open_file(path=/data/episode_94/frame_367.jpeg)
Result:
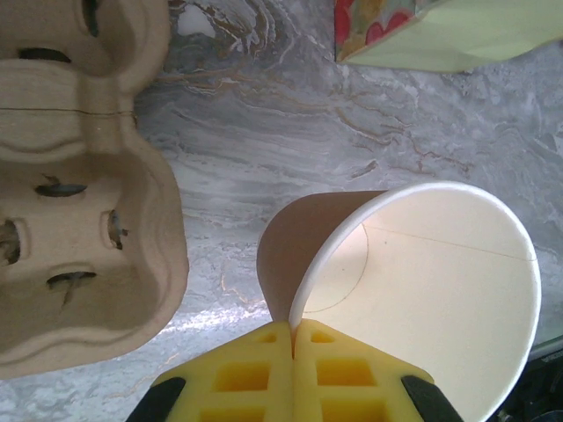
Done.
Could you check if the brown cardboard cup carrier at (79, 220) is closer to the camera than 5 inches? No
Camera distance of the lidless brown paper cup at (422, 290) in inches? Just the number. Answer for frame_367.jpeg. 5.8
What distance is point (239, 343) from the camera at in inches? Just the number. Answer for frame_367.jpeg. 3.0
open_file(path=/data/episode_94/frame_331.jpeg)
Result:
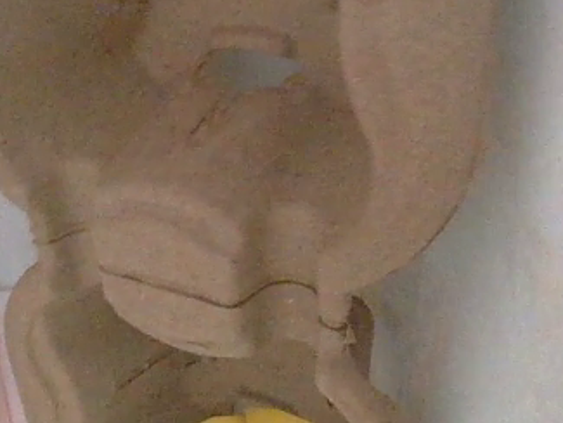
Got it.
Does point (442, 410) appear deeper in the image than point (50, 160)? Yes
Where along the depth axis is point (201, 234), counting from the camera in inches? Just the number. 4.7
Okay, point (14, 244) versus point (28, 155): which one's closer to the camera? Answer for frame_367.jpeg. point (28, 155)
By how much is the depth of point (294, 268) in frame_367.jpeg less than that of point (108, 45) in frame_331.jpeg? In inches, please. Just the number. 1.9
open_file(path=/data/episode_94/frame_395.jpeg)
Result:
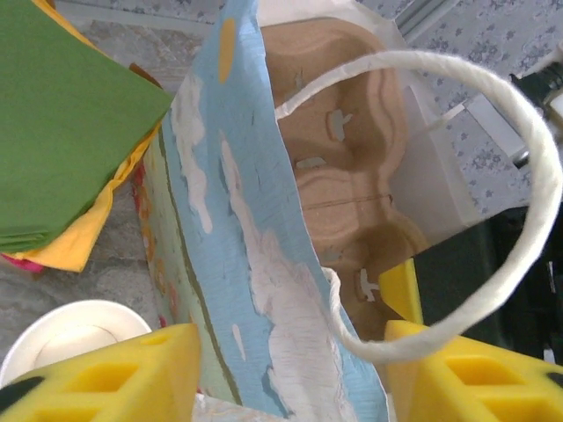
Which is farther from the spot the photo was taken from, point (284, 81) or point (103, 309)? point (103, 309)
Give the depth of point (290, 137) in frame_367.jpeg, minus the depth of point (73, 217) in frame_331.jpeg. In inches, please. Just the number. 3.5
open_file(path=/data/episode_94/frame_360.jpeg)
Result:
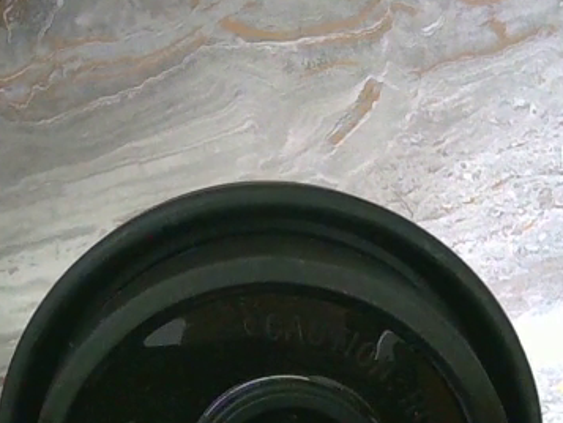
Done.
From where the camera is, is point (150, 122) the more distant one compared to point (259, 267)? Yes
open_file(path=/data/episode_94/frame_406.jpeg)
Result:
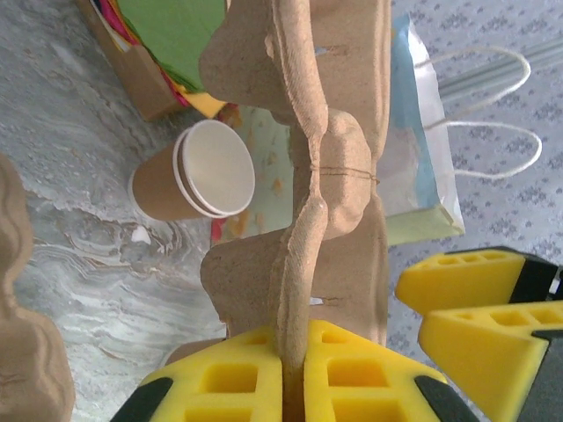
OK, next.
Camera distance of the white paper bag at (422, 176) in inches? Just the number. 11.2
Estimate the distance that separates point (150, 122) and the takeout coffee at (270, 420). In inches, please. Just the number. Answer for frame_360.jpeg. 5.0
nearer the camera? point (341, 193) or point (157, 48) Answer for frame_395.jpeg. point (341, 193)
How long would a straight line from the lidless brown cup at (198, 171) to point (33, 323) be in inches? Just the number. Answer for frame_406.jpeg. 8.1
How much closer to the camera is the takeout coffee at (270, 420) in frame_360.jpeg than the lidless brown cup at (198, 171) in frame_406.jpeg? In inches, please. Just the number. 11.4
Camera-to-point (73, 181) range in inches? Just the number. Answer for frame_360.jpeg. 7.5
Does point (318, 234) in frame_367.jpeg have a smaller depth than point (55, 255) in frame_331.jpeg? Yes
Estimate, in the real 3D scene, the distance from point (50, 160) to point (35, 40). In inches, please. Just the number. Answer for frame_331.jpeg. 1.0
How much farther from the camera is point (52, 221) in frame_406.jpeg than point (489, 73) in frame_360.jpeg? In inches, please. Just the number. 3.3
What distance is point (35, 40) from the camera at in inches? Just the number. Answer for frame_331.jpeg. 5.3
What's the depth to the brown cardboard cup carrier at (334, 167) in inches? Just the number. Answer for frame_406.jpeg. 3.8
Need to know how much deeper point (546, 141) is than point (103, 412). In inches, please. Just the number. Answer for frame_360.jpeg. 4.6
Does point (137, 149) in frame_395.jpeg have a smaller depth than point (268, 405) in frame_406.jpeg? No
